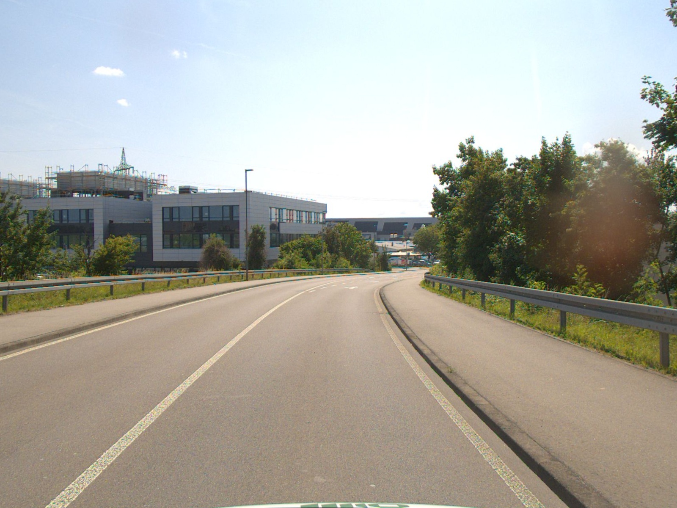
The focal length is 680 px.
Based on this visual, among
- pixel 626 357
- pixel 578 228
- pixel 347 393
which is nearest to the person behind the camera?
pixel 347 393

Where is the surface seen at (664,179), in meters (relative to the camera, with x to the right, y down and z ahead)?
(10.71, -2.32, 22.73)

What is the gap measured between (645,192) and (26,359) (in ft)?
60.8

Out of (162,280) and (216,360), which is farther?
(162,280)

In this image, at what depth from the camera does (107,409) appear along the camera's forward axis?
21.9 feet

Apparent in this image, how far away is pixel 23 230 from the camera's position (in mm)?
24964

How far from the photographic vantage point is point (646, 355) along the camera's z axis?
917cm

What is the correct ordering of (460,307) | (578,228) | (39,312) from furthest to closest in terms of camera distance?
(578,228), (460,307), (39,312)

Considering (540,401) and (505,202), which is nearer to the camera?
(540,401)

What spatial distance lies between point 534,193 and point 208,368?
18.5 metres

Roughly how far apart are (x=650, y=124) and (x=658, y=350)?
6577 mm

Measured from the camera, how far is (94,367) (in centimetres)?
932

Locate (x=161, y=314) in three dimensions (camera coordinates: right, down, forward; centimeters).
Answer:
(-472, 155, 1808)

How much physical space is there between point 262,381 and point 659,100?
11.2m

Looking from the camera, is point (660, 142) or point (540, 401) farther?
point (660, 142)

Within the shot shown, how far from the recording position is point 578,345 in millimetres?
10969

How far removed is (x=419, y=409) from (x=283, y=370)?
110 inches

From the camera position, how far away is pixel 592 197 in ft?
67.5

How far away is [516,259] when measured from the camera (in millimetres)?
29336

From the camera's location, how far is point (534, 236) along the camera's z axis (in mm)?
24863

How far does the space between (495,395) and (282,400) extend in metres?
2.25

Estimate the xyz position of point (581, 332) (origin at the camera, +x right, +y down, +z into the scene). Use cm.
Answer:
(420, 129, 1194)

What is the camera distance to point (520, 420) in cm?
626
